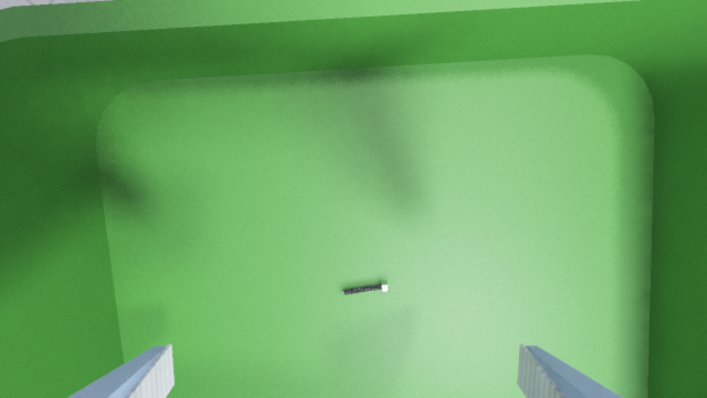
In camera coordinates, the bolt at 367,289 has a depth of 19 centimeters.
The bolt at 367,289 lies at a distance from pixel 557,96 of about 12 centimeters.
Measured from the camera, the bin at 349,180 is 19 centimeters away.
From the bin at 349,180 to pixel 32,45 it is 12 centimeters.
Pixel 315,154 appears at a camera distance of 19 centimeters.
